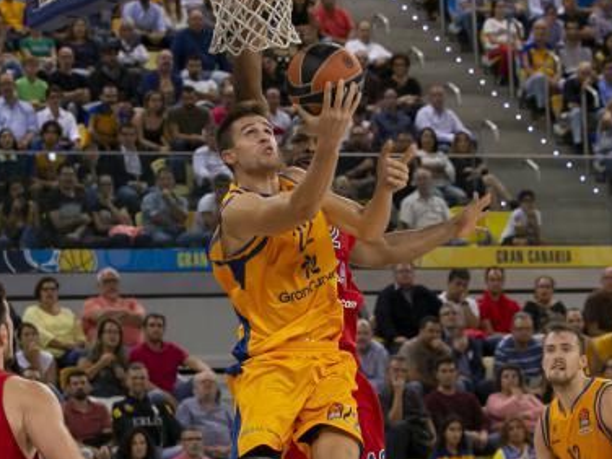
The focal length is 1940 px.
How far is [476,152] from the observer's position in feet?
68.7

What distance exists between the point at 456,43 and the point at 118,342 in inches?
377

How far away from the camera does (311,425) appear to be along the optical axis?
787 cm

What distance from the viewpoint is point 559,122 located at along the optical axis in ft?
72.9

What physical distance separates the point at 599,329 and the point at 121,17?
6.69m

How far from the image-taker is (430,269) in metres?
20.4

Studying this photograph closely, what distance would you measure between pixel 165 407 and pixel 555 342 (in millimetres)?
6753

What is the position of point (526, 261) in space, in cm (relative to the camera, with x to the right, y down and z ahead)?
(230, 33, 2025)

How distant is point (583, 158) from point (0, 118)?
19.5ft

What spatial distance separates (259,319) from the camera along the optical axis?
26.3 feet

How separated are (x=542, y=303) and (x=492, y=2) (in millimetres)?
7301

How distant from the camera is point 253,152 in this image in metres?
7.99

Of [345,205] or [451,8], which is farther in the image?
[451,8]

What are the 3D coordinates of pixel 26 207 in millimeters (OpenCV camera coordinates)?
(-2472, -194, 17193)

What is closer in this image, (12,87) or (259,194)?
(259,194)

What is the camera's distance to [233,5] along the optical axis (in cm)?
958

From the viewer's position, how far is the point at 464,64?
24130mm

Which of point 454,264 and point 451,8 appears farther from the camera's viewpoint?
point 451,8

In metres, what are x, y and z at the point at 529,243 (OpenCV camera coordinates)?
(2.32, 0.14, 20.12)

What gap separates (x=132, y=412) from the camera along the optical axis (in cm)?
1557

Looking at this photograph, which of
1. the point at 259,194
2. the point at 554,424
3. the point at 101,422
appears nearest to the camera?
the point at 259,194

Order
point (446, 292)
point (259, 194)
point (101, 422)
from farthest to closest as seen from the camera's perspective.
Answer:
point (446, 292) → point (101, 422) → point (259, 194)

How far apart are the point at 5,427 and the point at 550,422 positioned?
13.2 ft
